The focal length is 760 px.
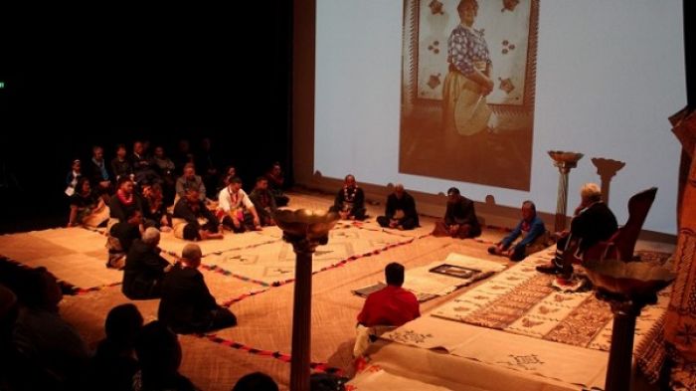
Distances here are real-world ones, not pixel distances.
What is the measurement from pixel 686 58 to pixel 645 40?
116 inches

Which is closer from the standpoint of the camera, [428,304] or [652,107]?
[428,304]

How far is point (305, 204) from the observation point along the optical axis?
34.5 ft

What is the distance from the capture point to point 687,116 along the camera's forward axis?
4.62 metres

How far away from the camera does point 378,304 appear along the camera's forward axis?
4809 mm

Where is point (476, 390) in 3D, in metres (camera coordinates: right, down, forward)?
(0.72, 1.09, 4.21)

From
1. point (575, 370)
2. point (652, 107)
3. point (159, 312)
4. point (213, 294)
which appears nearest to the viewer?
point (575, 370)

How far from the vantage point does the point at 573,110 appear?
336 inches

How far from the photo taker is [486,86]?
30.1ft

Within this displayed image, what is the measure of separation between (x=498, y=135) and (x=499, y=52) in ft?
3.28

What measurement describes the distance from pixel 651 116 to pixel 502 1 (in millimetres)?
2233

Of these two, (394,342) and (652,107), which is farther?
(652,107)

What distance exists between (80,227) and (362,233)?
326 cm

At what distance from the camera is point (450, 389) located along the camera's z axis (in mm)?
4254

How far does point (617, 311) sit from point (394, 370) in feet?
6.42

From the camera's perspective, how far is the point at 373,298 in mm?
4840

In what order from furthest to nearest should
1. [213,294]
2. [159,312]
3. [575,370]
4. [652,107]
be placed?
[652,107] > [213,294] > [159,312] > [575,370]

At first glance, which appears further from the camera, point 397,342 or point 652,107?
point 652,107

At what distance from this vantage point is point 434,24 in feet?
31.4

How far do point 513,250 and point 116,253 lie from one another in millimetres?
3900

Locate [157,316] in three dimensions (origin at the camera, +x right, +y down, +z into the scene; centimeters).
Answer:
(-143, 91, 566)

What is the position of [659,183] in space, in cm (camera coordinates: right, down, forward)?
(326, -12, 792)

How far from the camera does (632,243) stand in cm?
515
